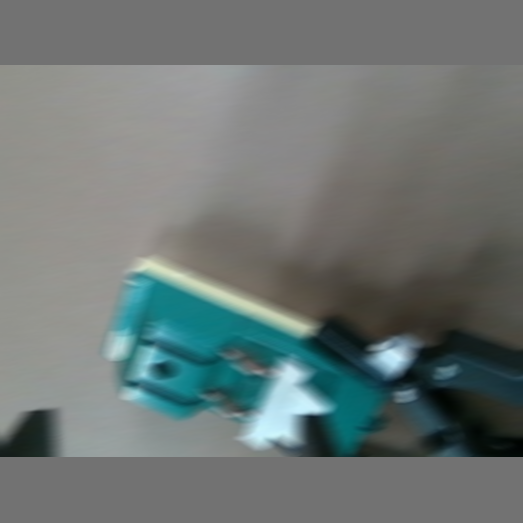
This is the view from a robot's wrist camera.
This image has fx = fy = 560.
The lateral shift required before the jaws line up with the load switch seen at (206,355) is 7 mm to the right.
